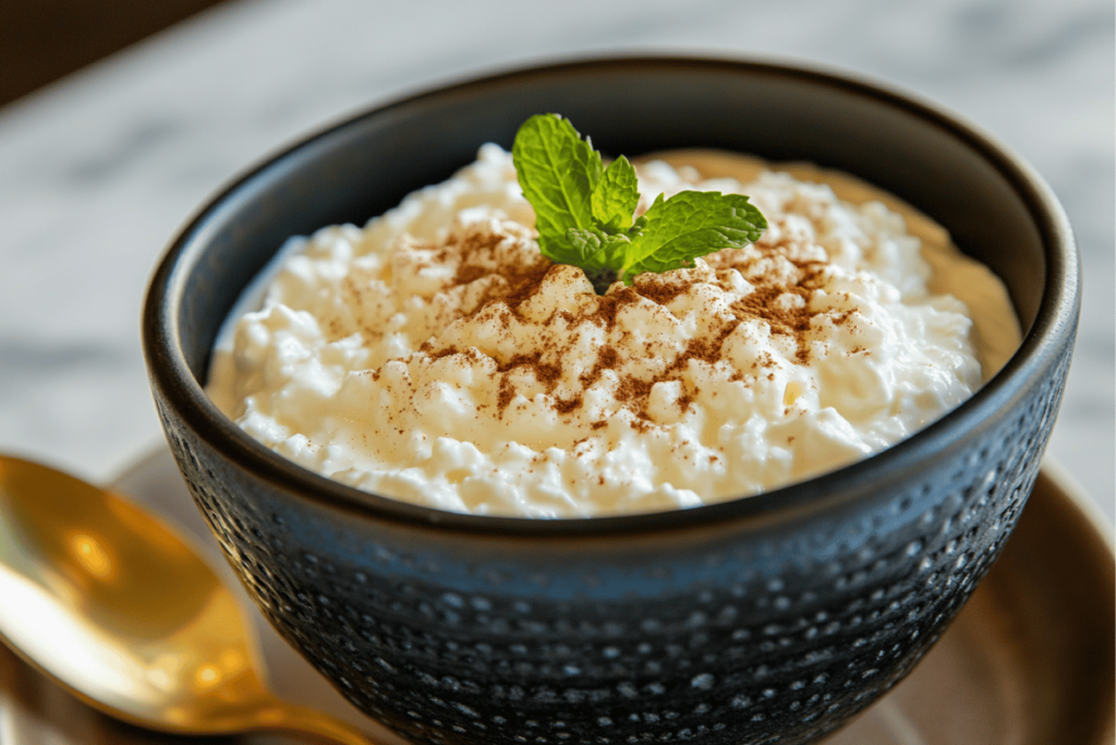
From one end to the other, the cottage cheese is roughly 10cm.
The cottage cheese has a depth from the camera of 22cm.
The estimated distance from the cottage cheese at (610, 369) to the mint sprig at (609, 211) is 3cm.
